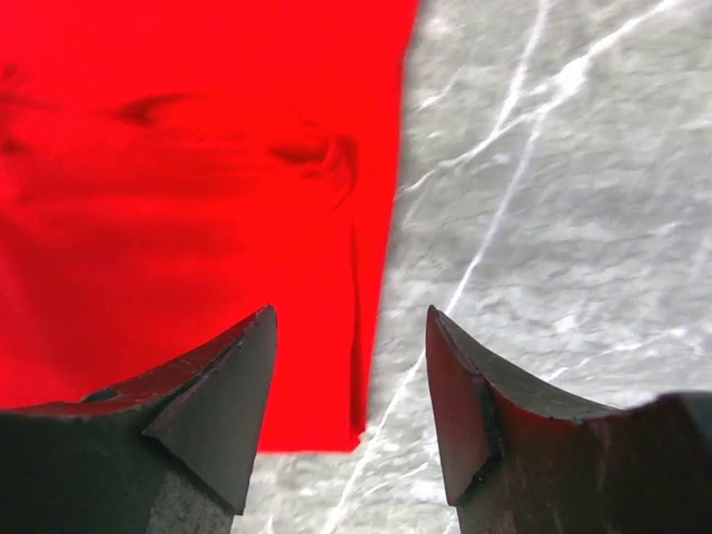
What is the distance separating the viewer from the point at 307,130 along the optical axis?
0.732ft

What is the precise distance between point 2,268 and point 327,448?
0.211m

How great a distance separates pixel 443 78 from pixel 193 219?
150mm

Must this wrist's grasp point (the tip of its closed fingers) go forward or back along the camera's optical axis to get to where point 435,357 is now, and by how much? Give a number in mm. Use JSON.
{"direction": "back", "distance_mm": 22}

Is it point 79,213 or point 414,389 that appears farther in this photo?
point 414,389

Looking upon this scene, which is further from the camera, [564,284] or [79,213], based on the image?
[564,284]

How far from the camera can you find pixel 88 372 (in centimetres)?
25.5

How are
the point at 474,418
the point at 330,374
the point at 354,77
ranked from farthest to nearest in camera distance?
1. the point at 330,374
2. the point at 354,77
3. the point at 474,418

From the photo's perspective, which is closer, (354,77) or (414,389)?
(354,77)

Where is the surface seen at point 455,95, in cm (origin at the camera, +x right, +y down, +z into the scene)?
(4.7, -8.8, 22.7)

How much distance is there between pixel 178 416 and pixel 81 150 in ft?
0.681

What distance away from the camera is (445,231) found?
0.244 meters

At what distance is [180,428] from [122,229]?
0.631 ft

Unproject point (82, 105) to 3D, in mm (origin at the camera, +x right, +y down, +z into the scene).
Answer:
(-142, -80, 218)

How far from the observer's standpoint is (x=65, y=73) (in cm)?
21.6

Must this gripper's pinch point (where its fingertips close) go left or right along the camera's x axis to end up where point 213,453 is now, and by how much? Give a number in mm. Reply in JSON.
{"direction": "left", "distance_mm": 26}

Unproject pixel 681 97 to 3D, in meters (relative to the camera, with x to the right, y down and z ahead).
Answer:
(0.169, -0.089, 0.231)

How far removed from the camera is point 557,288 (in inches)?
10.03

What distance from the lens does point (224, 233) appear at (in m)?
0.235

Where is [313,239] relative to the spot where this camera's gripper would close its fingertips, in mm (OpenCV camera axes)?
(-23, -32, 88)

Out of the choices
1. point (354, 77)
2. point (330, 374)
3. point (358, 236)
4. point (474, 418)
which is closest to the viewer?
point (474, 418)

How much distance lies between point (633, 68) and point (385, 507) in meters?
0.299

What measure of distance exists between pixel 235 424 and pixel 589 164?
224 mm

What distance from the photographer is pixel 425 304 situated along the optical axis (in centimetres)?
25.4

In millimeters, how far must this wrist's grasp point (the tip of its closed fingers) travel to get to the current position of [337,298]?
98

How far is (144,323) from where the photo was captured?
246mm

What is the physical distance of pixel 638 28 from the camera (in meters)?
0.222
